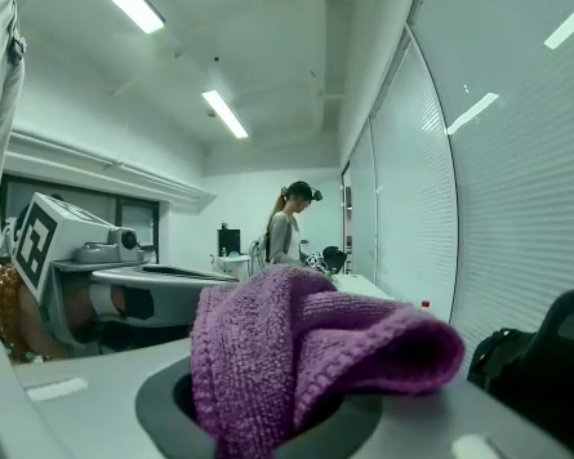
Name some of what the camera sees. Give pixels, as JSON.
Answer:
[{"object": "purple knitted cloth", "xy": [303, 344]}]

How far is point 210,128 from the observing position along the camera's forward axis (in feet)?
11.718

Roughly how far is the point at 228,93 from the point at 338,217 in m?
3.035

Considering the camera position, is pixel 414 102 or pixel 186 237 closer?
pixel 414 102

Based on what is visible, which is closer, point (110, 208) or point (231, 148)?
point (110, 208)

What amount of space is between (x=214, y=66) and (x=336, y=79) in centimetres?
180.8

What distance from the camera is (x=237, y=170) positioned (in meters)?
4.239

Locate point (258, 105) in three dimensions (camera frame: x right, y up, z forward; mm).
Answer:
(-473, 2242, 3123)

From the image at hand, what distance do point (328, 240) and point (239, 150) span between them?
285.6 centimetres

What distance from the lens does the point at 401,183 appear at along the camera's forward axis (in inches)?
51.90

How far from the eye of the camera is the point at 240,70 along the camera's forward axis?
2.262 meters

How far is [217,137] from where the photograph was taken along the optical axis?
3.979 meters

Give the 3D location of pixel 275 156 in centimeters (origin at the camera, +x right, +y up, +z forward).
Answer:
(-24.2, 161.6, 414.9)

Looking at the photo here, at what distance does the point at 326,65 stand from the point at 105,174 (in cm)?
348.9

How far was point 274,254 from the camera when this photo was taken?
141.8 cm

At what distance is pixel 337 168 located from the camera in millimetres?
3970

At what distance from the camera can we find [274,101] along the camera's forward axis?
10.041 ft

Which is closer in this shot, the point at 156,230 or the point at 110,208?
the point at 110,208
